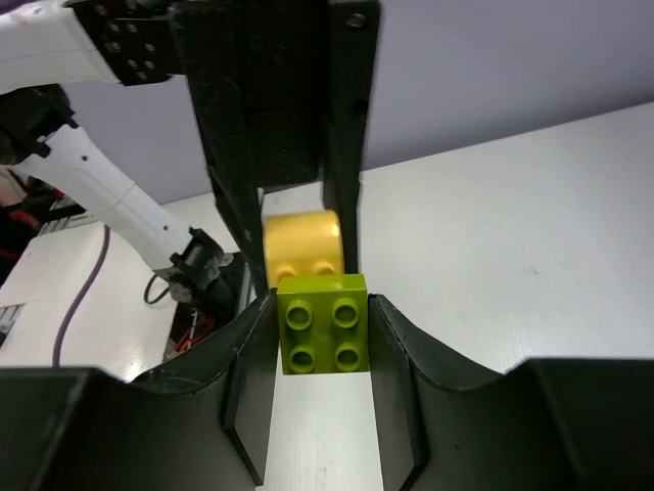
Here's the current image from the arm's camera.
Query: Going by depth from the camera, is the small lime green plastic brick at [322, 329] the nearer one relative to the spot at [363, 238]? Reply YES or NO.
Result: YES
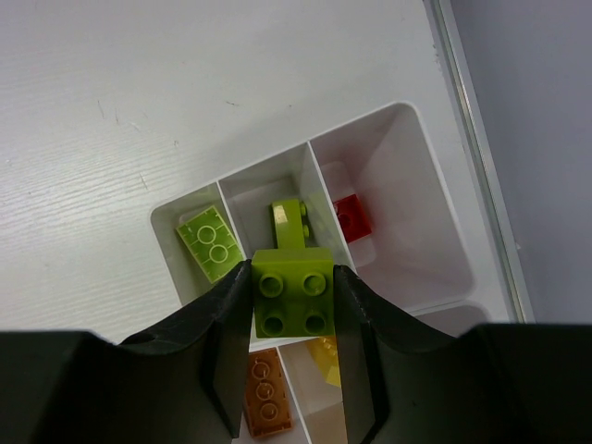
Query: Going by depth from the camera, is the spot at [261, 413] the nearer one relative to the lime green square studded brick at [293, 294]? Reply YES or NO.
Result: NO
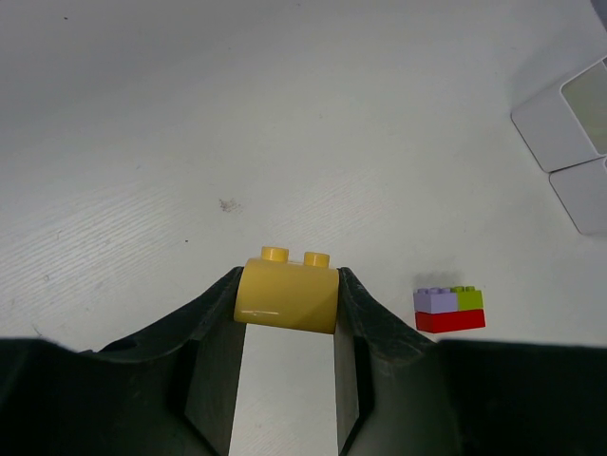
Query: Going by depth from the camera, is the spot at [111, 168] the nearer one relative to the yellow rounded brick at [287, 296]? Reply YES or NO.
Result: NO
